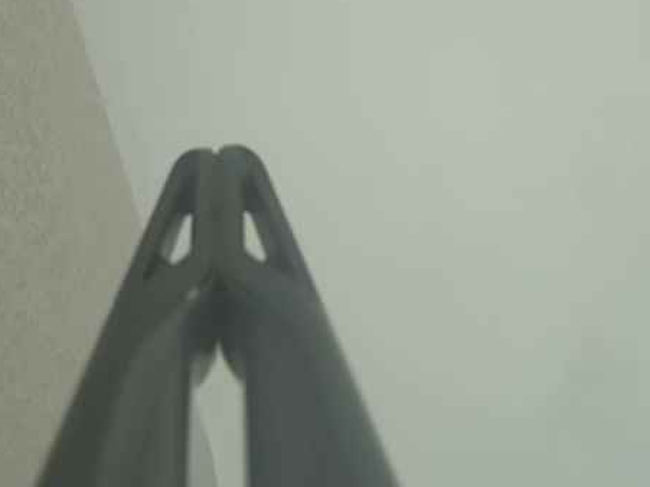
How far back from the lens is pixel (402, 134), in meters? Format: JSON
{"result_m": 0.713}

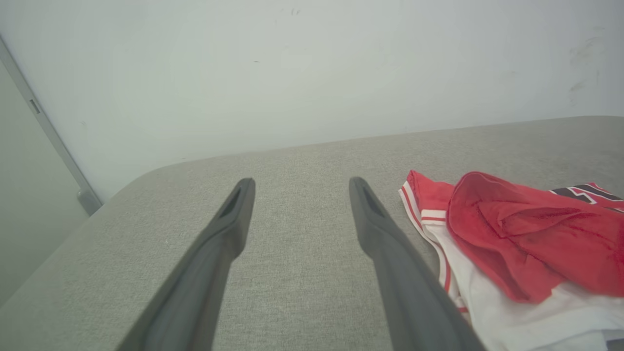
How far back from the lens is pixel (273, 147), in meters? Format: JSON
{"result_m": 0.686}

